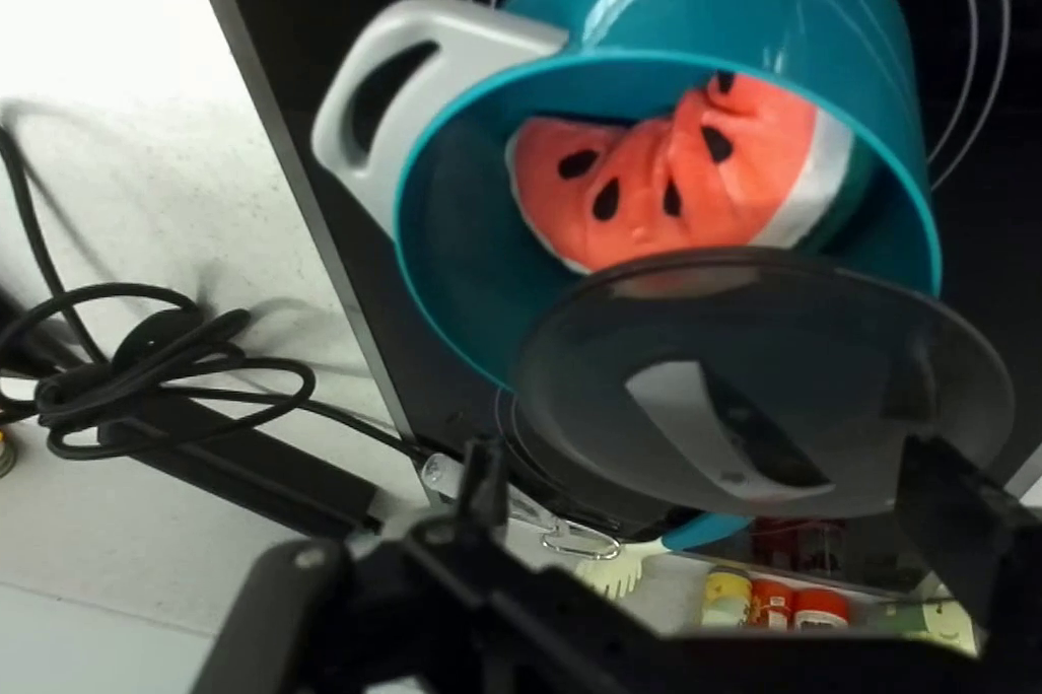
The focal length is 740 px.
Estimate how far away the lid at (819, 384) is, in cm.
14.9
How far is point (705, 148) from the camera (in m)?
0.169
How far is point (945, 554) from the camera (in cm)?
14.0
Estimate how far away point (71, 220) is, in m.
0.335
